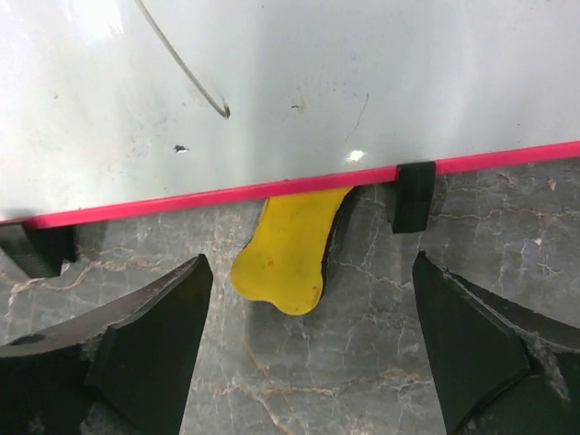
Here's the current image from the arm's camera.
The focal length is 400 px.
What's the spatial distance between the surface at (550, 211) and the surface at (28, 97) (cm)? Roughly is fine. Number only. 19
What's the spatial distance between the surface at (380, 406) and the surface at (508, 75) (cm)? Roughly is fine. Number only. 14
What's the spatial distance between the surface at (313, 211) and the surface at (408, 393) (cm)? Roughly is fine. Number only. 9
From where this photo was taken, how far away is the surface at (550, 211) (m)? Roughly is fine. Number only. 0.16
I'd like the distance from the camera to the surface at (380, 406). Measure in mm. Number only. 169
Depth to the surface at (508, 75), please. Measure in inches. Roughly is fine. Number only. 5
